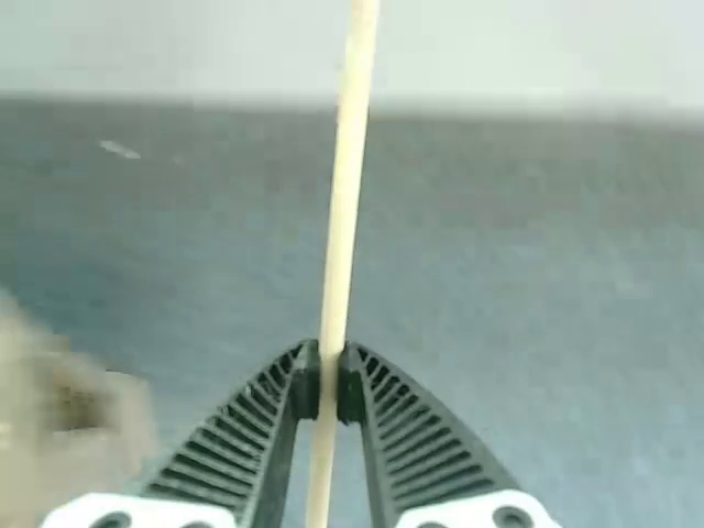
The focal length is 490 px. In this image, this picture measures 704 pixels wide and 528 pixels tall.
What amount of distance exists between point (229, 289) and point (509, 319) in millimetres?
200

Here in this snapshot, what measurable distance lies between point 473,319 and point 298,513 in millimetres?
169

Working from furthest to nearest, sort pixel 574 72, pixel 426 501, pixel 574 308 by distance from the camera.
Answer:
pixel 574 72 > pixel 574 308 > pixel 426 501

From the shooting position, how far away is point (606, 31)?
38.9 centimetres

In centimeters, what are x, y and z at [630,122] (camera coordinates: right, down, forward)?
(22.6, -12.0, 42.2)

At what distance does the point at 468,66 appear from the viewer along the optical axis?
1.336 feet

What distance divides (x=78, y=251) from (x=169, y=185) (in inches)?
3.16

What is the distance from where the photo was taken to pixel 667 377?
341 mm

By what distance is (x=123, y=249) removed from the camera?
363mm

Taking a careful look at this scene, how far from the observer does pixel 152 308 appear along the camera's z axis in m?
0.346

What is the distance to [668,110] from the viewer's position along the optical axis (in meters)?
0.426

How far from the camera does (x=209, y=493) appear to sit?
80 millimetres

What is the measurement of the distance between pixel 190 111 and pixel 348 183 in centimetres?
35.4

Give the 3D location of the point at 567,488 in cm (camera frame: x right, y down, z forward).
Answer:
(12.7, 14.0, 31.1)

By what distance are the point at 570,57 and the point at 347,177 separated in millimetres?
368

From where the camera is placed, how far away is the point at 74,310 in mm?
347

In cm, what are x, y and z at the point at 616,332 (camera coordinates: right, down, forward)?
(17.9, 4.8, 35.2)

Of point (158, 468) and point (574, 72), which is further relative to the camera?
point (574, 72)

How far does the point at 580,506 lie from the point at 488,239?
0.186m

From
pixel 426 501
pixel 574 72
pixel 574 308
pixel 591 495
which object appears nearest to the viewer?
pixel 426 501

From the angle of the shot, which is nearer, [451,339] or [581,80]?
[451,339]

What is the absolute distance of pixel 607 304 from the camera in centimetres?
36.0

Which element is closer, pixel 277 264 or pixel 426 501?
pixel 426 501
